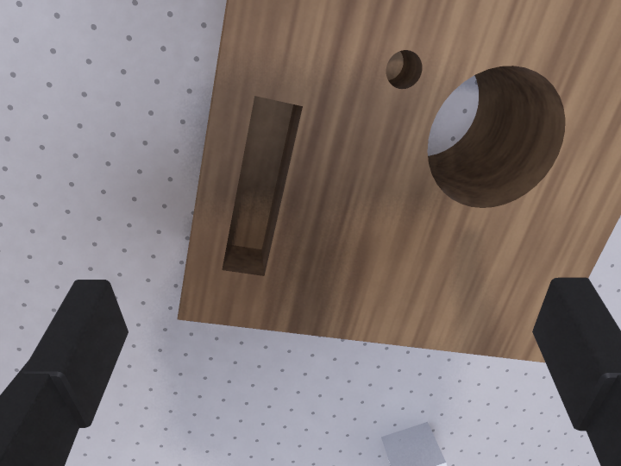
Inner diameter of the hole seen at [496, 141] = 4.2 cm
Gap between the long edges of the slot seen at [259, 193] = 1.3 cm
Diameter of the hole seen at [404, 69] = 1.0 cm
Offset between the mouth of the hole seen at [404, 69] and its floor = 1.7 cm
